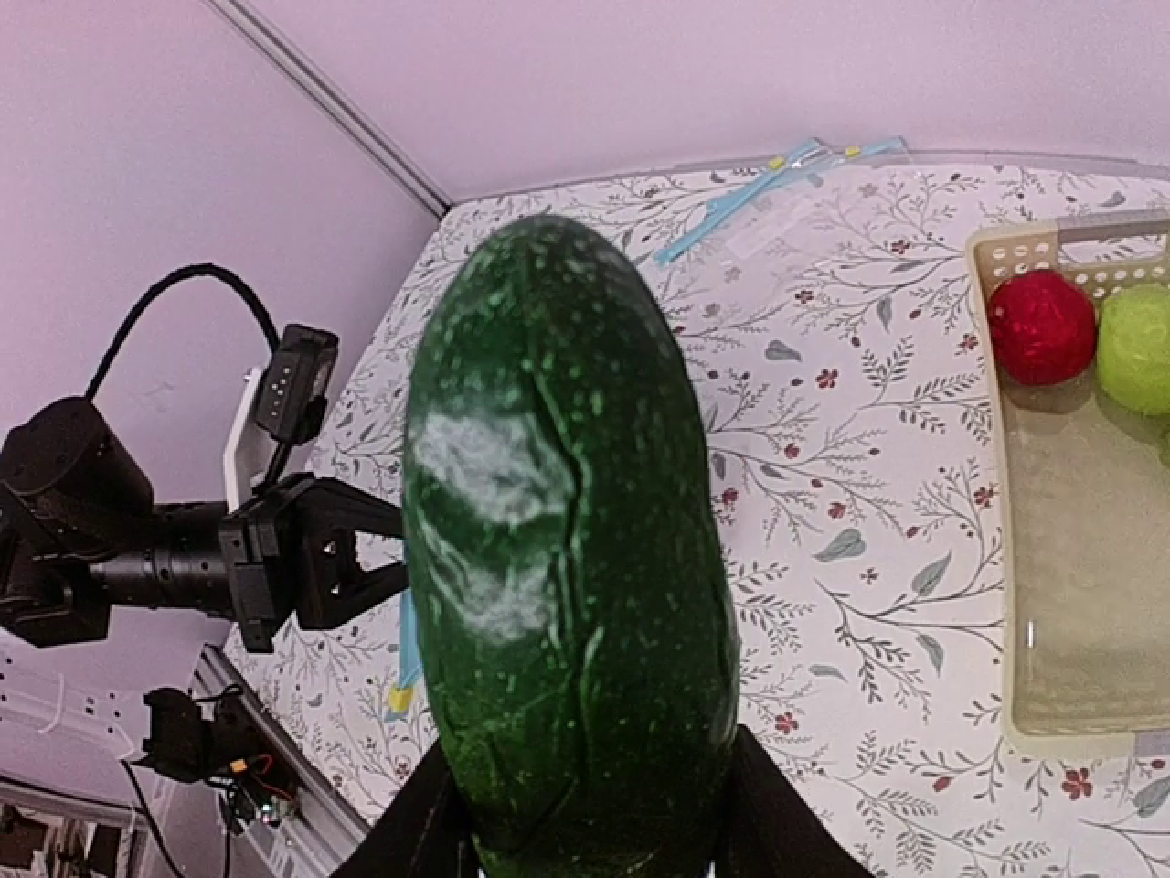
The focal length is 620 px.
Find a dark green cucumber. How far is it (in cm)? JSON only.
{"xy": [571, 584], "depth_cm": 6.0}
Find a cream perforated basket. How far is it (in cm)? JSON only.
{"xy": [1086, 480], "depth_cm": 28.9}
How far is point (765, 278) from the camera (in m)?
0.49
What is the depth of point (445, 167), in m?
0.82
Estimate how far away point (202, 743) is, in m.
0.49
